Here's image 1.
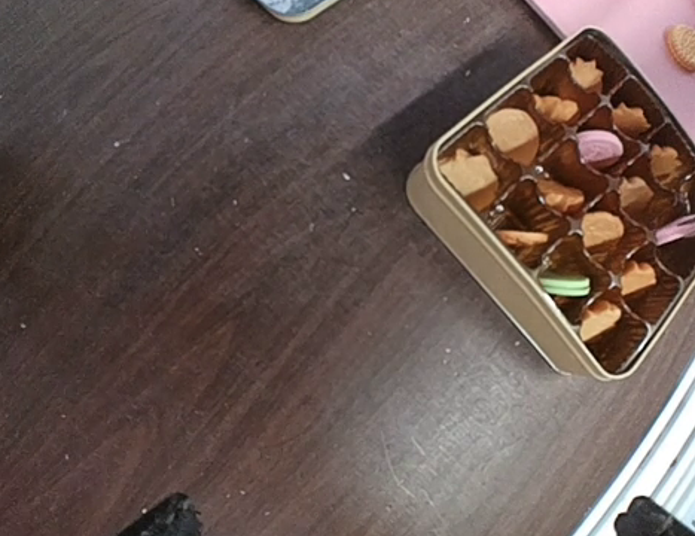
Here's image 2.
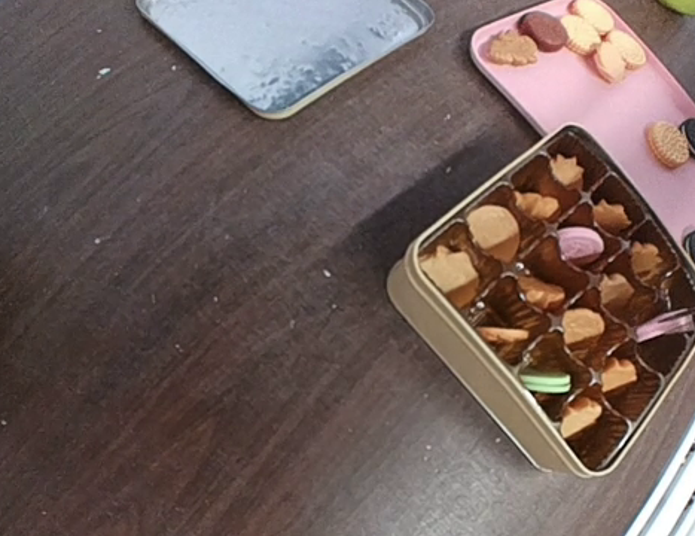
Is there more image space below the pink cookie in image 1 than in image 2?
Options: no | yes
yes
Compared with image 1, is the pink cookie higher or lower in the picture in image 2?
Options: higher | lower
lower
